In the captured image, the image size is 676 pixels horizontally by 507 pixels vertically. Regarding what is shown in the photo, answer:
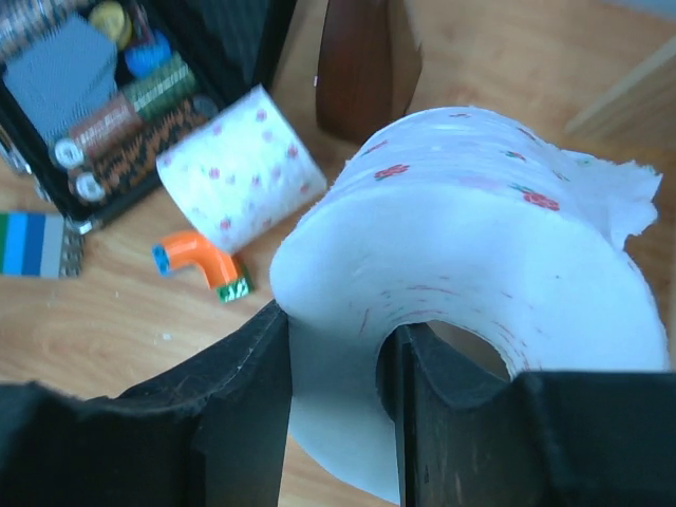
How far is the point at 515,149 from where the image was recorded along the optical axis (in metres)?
0.12

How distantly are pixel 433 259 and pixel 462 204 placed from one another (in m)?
0.01

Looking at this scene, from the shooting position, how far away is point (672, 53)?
0.944ft

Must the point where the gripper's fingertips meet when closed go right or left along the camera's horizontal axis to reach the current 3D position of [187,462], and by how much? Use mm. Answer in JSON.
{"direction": "left", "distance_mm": 21}

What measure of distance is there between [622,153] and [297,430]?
476mm

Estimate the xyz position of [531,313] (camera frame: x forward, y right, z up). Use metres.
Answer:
(0.098, 0.043, -0.013)

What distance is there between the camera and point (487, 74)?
0.48m

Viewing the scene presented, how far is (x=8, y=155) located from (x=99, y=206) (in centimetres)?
12.4

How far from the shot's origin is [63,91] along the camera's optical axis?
481 millimetres

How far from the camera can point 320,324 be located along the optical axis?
0.12m

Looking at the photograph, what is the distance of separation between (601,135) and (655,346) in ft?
1.42

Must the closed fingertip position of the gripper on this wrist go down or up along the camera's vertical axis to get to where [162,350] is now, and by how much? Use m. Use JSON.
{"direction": "down", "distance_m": 0.085}

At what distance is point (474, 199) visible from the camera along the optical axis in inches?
3.52

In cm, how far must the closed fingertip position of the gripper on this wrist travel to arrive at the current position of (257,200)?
26.4

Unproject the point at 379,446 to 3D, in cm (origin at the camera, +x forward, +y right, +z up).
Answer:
(13.2, 1.2, -5.6)

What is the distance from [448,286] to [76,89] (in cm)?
51.1

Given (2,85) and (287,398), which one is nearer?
(287,398)

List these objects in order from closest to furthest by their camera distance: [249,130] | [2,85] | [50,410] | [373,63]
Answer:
[50,410] < [373,63] < [249,130] < [2,85]

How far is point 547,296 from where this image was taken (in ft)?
0.31

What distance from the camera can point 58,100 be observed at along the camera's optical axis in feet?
1.58

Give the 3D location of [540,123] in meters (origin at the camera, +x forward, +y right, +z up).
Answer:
(0.469, 0.216, 0.139)

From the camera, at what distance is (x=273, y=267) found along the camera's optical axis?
0.12 meters

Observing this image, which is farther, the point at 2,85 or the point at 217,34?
the point at 2,85

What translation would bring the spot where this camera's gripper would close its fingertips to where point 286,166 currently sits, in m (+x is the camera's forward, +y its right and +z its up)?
(0.241, -0.045, 0.092)

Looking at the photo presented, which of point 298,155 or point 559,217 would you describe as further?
point 298,155

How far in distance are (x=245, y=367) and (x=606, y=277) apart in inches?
2.91

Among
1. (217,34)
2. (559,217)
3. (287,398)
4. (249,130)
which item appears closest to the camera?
(559,217)
